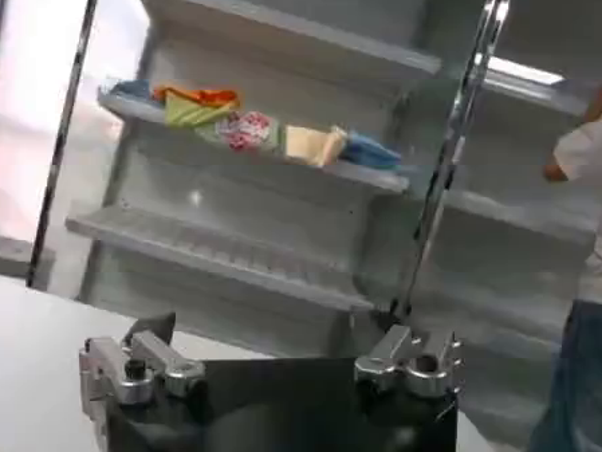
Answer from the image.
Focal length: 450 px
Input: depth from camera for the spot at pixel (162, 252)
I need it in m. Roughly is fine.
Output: 1.2
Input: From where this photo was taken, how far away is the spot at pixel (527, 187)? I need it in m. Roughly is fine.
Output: 1.3
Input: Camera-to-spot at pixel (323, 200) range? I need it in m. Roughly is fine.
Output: 1.6
